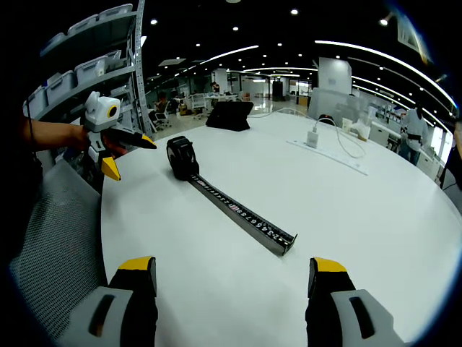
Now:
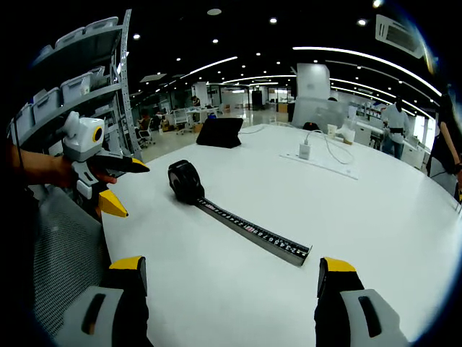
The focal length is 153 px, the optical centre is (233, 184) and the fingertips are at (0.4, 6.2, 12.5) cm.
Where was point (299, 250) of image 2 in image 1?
[281, 238]
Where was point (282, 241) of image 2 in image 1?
[265, 225]
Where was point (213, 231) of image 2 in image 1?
[200, 207]
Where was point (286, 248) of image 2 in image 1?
[268, 233]
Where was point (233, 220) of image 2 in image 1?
[220, 197]
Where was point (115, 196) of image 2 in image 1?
[114, 162]
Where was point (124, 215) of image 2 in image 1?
[117, 178]
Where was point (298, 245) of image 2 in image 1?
[282, 232]
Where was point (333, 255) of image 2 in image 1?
[324, 255]
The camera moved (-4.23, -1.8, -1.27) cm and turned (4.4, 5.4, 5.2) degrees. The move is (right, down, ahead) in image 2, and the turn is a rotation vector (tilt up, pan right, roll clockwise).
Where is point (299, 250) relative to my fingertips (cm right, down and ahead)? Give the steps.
In image 1: (281, 238)
Lens distortion: too large to triangulate
Depth by eye: about 18.7 cm
Right of the camera: about 9.3 cm
Down from the camera: about 9.3 cm
From the fingertips = (right, down, depth) - fingertips = (9.3, 9.3, 18.7) - (0.4, 6.2, 12.5) = (8.9, 3.1, 6.2) cm
If I closed now, would that point be between the fingertips? no
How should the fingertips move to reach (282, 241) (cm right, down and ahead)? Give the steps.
In image 1: (265, 225)
Lens distortion: too large to triangulate
Depth by eye: about 20.7 cm
Right of the camera: about 7.3 cm
Down from the camera: about 8.5 cm
From the fingertips = (right, down, depth) - fingertips = (7.3, 8.5, 20.7) - (0.4, 6.2, 12.5) = (6.9, 2.3, 8.2) cm
If I closed now, would that point be between the fingertips? no
